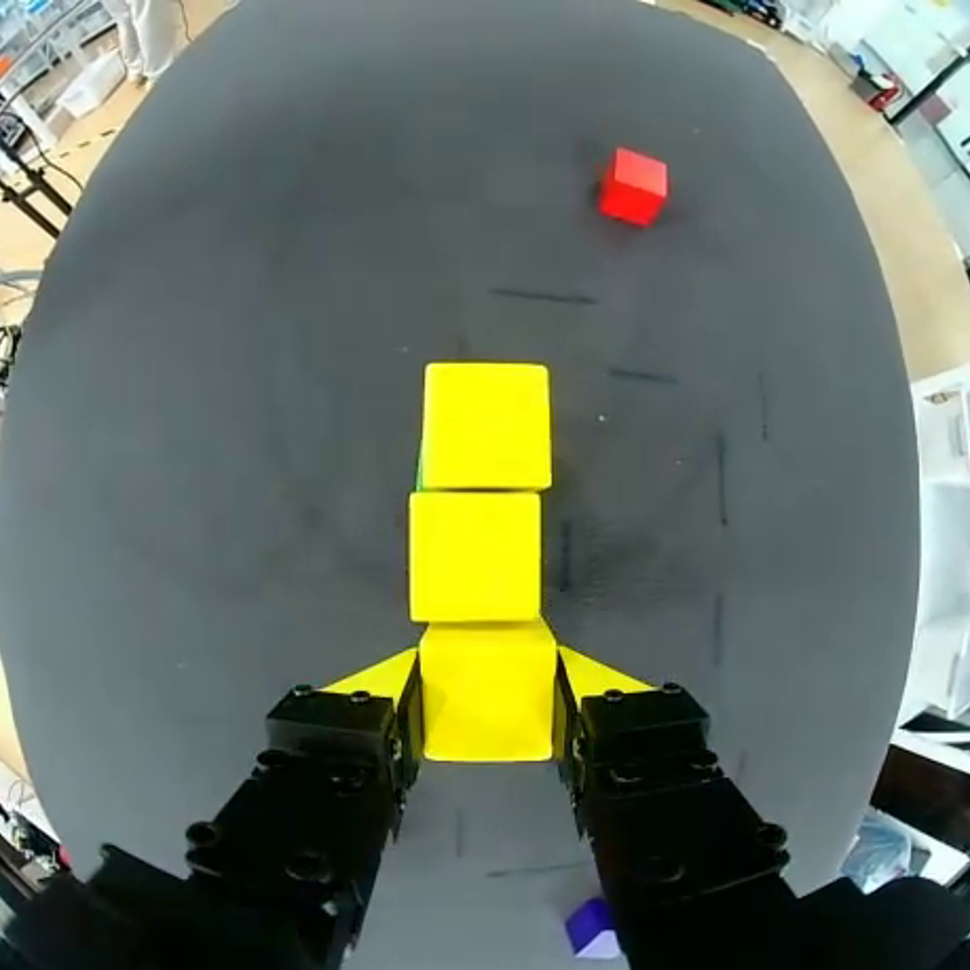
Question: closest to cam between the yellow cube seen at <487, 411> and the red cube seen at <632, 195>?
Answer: the yellow cube

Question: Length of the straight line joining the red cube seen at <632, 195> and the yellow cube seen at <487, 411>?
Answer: 18 centimeters

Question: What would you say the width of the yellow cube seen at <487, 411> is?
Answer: 3 centimeters

